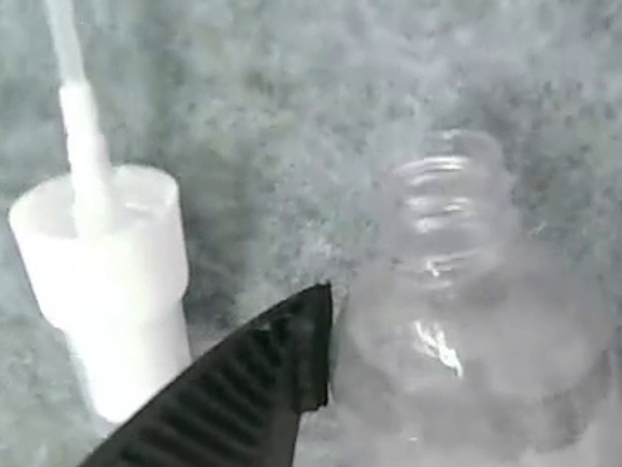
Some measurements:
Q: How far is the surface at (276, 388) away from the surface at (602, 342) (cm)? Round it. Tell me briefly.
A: The Euclidean distance from the surface at (276, 388) to the surface at (602, 342) measures 6 centimeters.
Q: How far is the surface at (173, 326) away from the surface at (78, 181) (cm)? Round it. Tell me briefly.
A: The Euclidean distance from the surface at (173, 326) to the surface at (78, 181) measures 3 centimeters.
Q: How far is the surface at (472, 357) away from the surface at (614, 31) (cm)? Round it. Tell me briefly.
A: The Euclidean distance from the surface at (472, 357) to the surface at (614, 31) measures 6 centimeters.
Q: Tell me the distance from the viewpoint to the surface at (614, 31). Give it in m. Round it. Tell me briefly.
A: In this image, the depth of the surface at (614, 31) is roughly 0.11 meters.
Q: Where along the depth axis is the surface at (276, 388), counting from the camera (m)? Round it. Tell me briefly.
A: The surface at (276, 388) has a depth from the camera of 0.11 meters.
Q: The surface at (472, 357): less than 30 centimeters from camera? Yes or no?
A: Yes.
